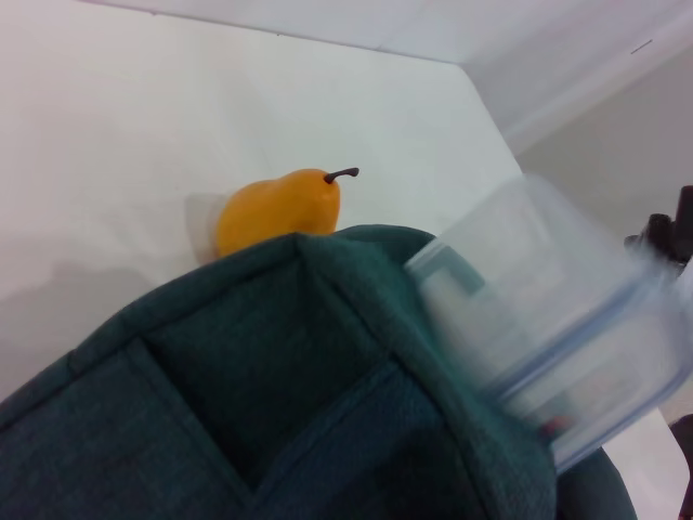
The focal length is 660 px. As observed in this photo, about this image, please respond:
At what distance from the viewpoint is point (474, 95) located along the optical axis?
85.6cm

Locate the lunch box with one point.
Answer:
(552,326)

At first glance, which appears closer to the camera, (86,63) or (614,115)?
(86,63)

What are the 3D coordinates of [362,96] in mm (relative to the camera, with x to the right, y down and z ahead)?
(21, -158, 626)

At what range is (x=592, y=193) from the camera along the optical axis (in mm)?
1666

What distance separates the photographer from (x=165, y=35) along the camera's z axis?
1.492 feet

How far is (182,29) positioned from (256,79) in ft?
0.217

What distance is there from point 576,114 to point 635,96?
13.4cm

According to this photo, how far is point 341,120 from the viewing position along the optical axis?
1.903 ft

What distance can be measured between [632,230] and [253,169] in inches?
55.89

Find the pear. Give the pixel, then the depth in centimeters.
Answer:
[276,211], 36.1 centimeters

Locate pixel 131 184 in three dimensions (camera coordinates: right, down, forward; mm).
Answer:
(-118, -44, 375)

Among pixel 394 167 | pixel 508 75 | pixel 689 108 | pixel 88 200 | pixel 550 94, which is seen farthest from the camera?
pixel 689 108

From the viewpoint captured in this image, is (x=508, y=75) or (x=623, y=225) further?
(x=623, y=225)

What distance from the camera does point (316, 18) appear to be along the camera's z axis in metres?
0.561

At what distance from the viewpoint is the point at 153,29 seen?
0.447m

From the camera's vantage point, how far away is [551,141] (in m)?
1.680

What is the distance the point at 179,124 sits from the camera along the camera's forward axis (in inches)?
16.77

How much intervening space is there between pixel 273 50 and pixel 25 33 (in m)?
0.221
